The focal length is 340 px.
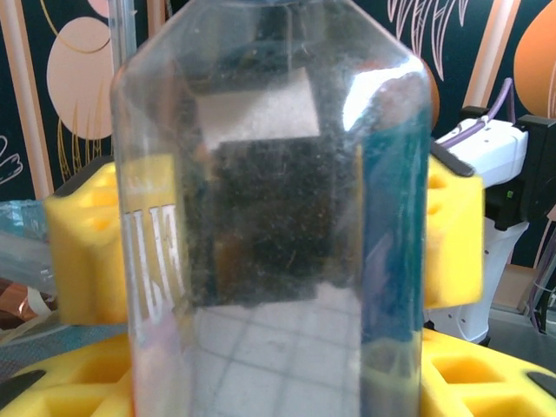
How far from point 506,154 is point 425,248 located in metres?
0.329

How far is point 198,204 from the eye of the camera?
0.056 meters

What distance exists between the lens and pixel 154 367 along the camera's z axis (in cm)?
5.9

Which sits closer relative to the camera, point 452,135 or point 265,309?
point 265,309

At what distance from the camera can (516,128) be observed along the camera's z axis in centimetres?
32.8

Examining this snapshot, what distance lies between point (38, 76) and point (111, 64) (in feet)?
0.665

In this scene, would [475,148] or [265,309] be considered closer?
[265,309]

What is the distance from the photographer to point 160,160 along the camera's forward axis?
0.186 feet

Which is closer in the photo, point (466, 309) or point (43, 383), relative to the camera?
point (43, 383)

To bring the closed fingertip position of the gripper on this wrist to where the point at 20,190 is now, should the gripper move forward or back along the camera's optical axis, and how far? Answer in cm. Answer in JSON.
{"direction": "forward", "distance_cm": 53.6}

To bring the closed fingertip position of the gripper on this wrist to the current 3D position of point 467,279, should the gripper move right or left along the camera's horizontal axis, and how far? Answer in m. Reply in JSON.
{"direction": "right", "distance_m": 0.039}

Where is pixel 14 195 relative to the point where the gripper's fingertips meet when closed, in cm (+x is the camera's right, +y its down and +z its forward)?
(-47.9, -6.1, 52.6)

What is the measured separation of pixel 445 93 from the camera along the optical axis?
0.669 meters

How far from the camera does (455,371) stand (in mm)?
71

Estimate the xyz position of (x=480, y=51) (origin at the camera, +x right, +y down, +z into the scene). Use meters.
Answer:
(0.377, -0.293, 0.627)

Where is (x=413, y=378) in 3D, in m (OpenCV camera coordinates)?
(0.026, 0.031, 0.064)

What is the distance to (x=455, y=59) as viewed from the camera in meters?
0.643

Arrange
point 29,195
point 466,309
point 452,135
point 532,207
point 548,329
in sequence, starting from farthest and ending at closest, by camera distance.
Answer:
1. point 548,329
2. point 29,195
3. point 466,309
4. point 532,207
5. point 452,135

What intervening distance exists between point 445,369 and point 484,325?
47.8 cm

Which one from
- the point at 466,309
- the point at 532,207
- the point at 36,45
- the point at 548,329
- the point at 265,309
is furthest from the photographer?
the point at 548,329

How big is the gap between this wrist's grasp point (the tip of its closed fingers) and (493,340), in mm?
808

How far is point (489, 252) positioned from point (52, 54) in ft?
2.603

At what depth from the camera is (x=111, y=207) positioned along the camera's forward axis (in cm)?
7.7

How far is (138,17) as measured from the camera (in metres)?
0.772

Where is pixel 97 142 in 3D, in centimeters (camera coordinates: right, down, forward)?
(-41.7, -15.8, 79.8)

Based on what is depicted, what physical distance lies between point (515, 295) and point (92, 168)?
0.933m

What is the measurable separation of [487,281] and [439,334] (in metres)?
0.418
